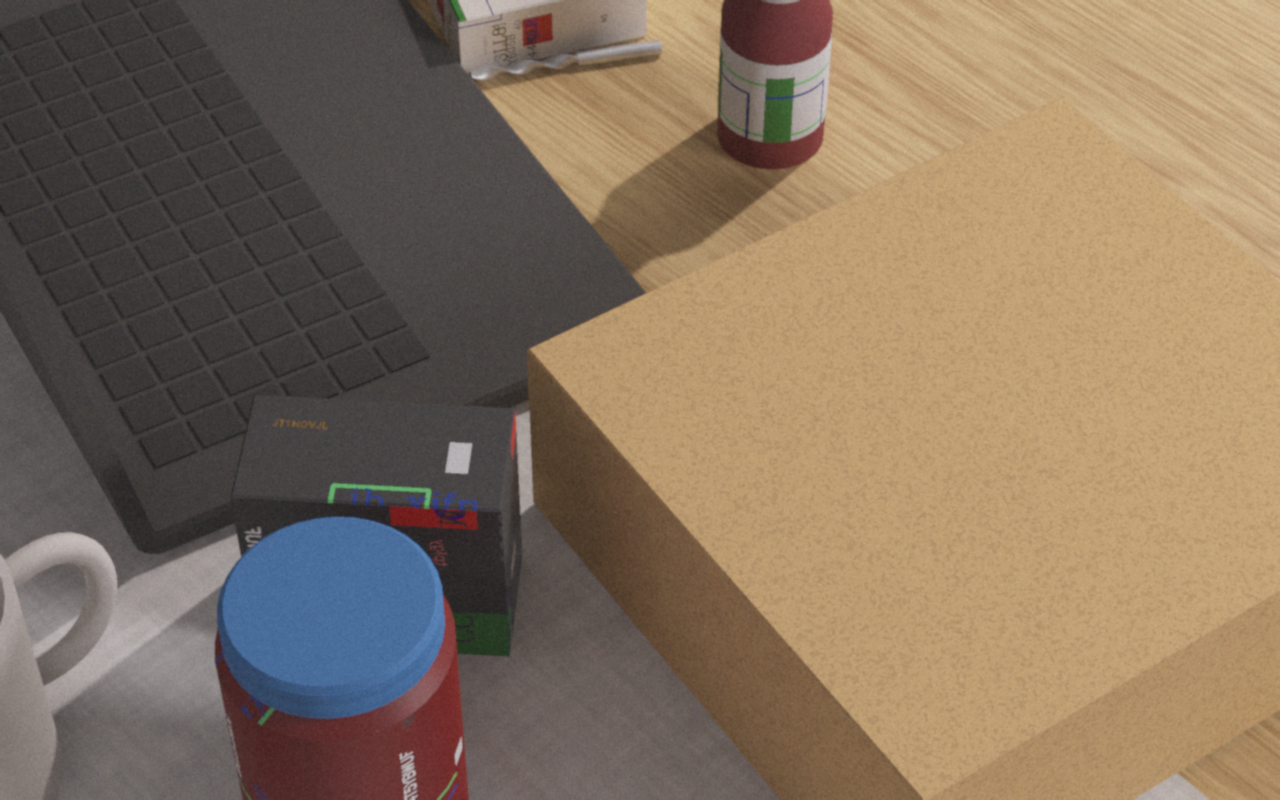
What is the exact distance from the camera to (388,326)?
0.966m

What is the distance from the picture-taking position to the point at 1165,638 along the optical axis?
782 mm

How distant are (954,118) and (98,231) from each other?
357 mm

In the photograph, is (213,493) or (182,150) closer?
(213,493)

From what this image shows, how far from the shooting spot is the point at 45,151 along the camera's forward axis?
1031 millimetres

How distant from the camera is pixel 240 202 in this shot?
39.87 inches

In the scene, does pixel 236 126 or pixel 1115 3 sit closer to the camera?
pixel 236 126

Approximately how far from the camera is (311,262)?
0.990m

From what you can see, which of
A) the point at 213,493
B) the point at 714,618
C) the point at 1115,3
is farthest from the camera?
the point at 1115,3

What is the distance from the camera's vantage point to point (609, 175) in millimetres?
1045

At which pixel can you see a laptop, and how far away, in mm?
[265, 231], 1002 mm

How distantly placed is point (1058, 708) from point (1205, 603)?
2.53 inches

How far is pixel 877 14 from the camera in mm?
1115

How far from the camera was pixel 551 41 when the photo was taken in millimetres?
1088

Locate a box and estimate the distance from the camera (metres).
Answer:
(399,486), 0.825 metres

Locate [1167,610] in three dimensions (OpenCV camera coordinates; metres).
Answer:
(0.164, 0.066, 0.789)

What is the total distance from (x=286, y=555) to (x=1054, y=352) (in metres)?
0.277

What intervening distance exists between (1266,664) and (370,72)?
1.496ft

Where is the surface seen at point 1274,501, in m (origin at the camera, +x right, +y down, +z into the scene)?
(0.205, 0.033, 0.819)
